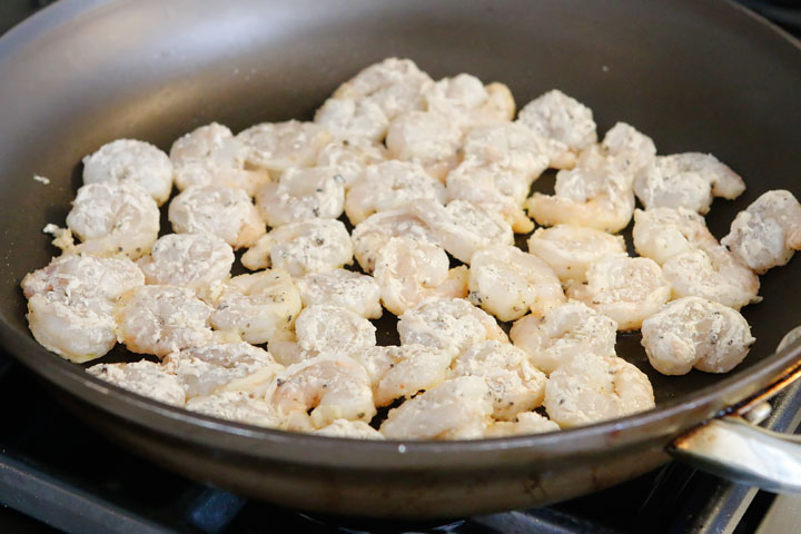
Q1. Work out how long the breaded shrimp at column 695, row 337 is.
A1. 3.6cm

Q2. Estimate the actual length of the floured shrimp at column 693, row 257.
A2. 5.2cm

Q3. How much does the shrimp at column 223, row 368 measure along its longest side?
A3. 3.7cm

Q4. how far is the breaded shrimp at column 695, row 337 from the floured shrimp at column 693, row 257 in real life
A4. 3.9cm

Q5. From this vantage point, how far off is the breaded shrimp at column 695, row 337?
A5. 42.4cm

